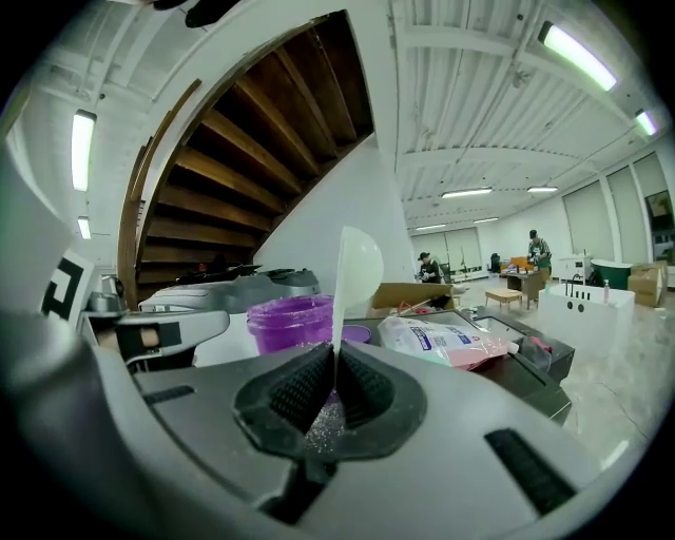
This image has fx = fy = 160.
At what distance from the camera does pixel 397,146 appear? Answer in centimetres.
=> 150.4
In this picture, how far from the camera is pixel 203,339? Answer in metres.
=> 0.108
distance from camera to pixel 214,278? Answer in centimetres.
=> 56.3
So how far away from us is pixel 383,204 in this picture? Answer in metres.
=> 1.537
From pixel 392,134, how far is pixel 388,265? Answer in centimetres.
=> 137.8
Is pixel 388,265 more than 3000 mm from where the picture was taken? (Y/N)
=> N
